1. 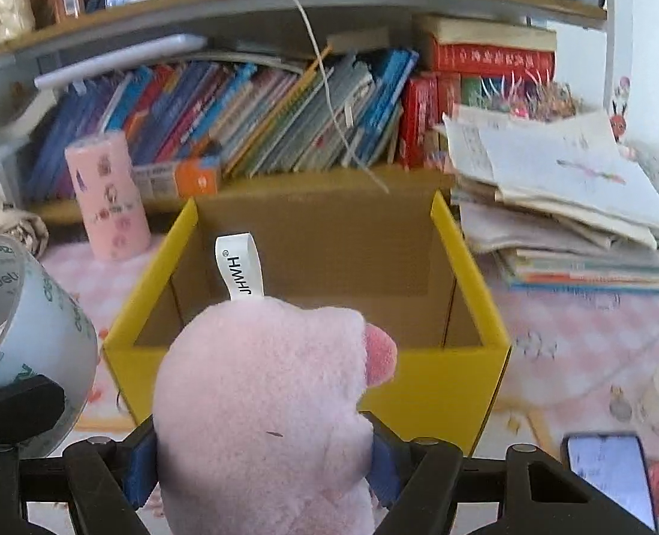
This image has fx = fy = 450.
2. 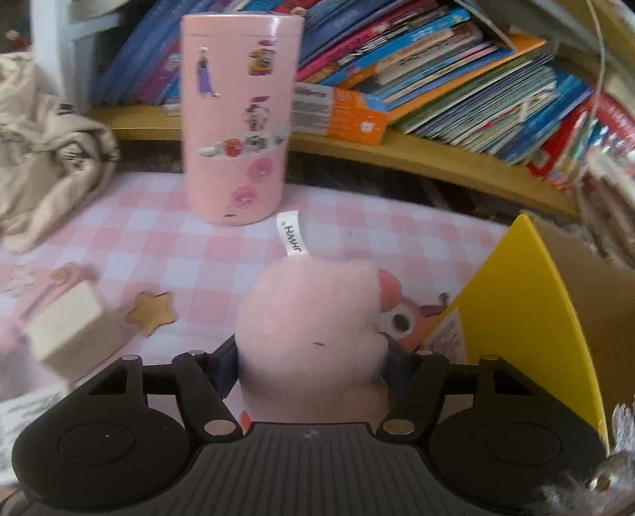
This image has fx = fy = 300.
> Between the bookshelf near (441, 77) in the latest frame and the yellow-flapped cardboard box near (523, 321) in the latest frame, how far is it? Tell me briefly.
About 29.8 centimeters.
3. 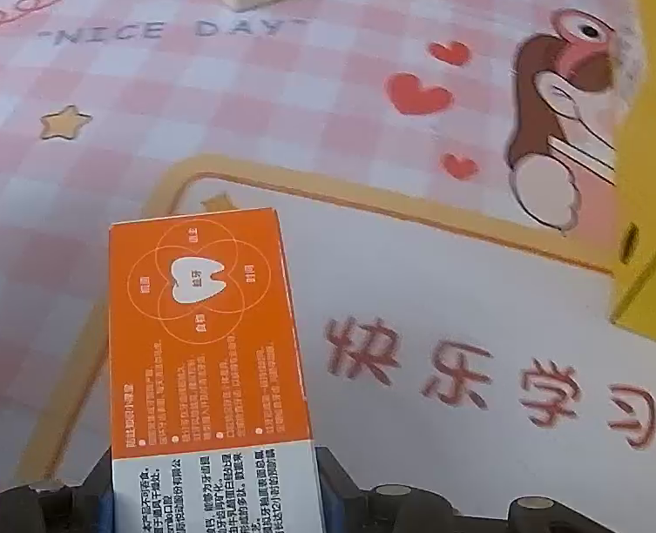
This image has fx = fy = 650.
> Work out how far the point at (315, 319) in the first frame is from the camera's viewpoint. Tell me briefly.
11.8 centimeters or so.
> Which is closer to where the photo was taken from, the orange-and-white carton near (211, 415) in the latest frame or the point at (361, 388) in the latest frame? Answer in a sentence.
That's the orange-and-white carton near (211, 415) in the latest frame.
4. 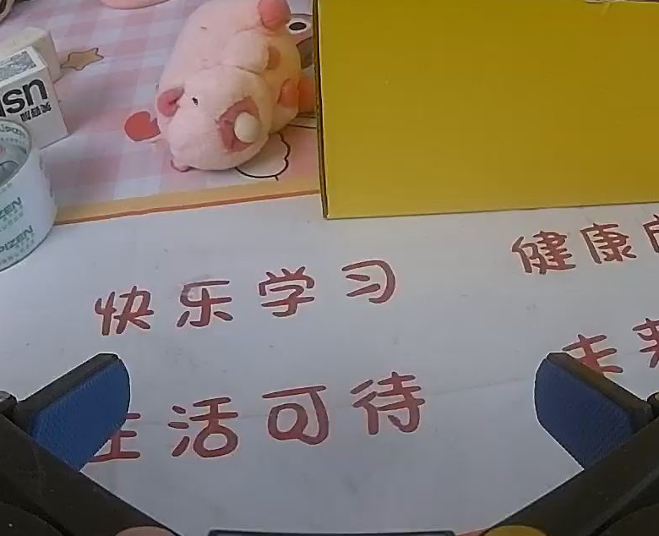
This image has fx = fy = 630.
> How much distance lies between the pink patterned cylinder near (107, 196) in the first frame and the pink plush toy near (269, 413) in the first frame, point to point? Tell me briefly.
roughly 49.7 centimeters
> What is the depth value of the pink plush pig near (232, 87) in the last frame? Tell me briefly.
31.1 centimeters or so.
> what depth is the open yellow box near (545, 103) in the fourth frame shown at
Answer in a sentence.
I'd say 26.3 centimeters.
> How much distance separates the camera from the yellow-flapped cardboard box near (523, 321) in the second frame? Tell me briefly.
10.4 centimeters or so.
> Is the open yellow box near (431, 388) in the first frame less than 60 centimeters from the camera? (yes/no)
yes
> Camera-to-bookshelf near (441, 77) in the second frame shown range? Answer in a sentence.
It's 28.3 centimeters away.
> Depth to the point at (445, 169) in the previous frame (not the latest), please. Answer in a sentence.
I'd say 29.8 centimeters.
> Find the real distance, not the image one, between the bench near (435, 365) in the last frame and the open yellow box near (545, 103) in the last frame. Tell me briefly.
About 12.5 centimeters.
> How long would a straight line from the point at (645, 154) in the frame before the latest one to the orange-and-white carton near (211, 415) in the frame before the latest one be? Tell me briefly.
Estimated: 23.6 centimeters.
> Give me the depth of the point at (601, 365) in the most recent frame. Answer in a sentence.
The depth is 24.9 centimeters.
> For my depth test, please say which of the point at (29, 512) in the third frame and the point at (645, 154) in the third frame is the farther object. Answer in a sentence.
That would be the point at (645, 154) in the third frame.
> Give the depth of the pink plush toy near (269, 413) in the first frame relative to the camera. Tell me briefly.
Depth: 10.1 centimeters.
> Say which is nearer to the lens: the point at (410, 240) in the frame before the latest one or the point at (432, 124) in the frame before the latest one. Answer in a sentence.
The nearer one is the point at (410, 240) in the frame before the latest one.
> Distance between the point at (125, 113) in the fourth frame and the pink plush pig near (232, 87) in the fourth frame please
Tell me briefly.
11.6 centimeters
